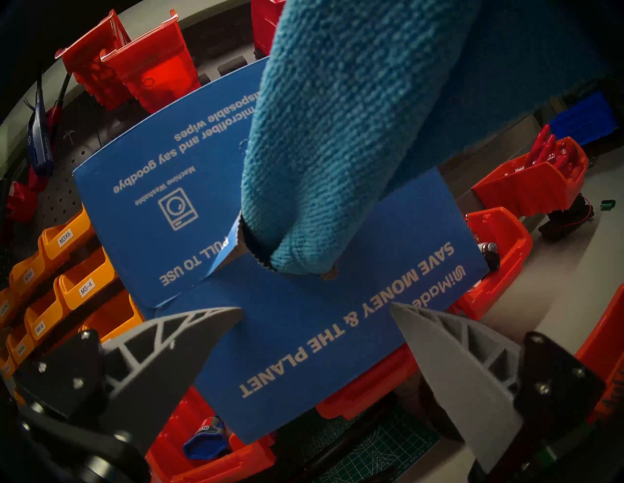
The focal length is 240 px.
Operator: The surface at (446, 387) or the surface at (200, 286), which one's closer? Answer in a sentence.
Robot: Of the two, the surface at (200, 286) and the surface at (446, 387), the one nearest the camera is the surface at (446, 387).
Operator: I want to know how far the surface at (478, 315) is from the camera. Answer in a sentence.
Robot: In camera coordinates, the surface at (478, 315) has a depth of 198 mm.
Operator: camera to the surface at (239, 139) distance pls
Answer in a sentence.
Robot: The surface at (239, 139) has a depth from the camera of 116 mm.
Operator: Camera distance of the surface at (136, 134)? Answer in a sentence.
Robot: The z-distance from the camera to the surface at (136, 134) is 109 mm.
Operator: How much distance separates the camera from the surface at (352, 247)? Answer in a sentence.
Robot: Relative to the camera, the surface at (352, 247) sits at a depth of 124 mm.
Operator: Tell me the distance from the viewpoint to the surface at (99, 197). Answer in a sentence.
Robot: The estimated depth of the surface at (99, 197) from the camera is 105 mm.
